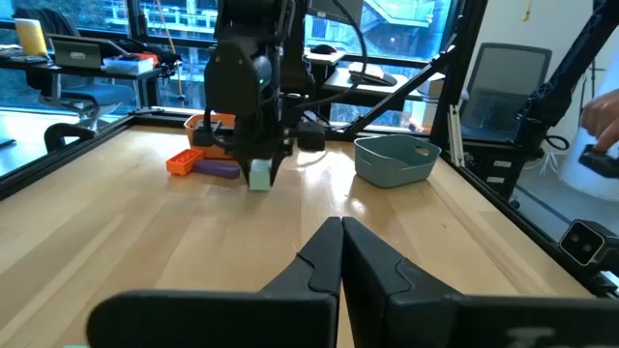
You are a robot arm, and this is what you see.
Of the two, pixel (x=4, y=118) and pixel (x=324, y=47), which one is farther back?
pixel (x=4, y=118)
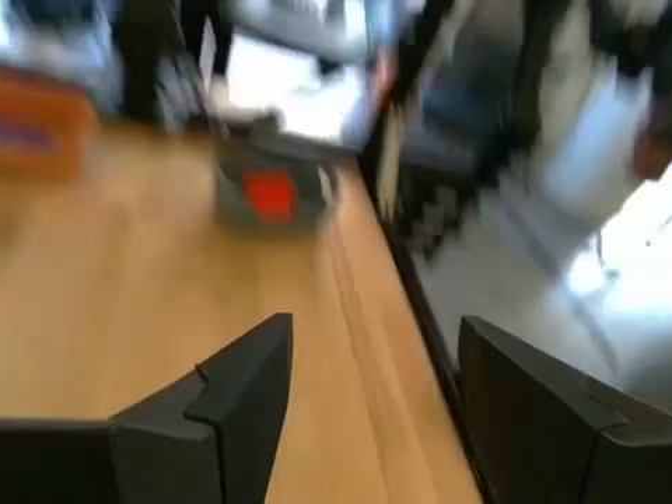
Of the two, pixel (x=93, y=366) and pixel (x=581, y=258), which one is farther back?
pixel (x=581, y=258)
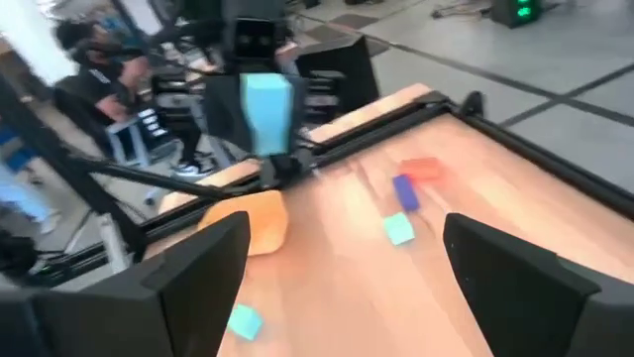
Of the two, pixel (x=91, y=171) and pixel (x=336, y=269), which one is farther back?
pixel (x=91, y=171)
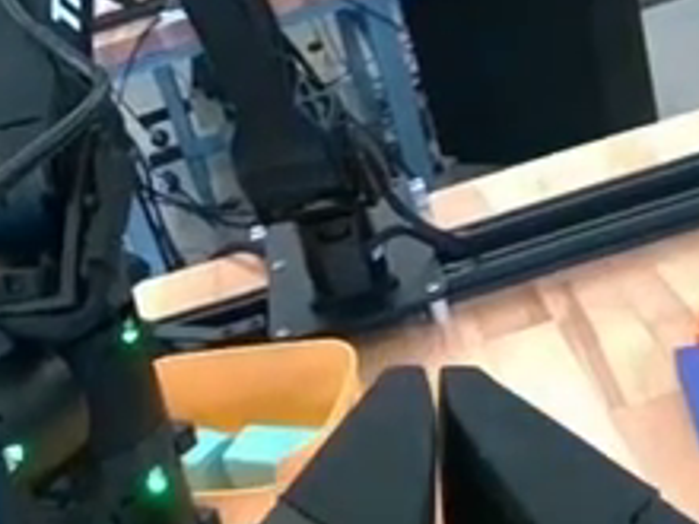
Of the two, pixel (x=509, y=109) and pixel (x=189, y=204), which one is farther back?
pixel (x=509, y=109)
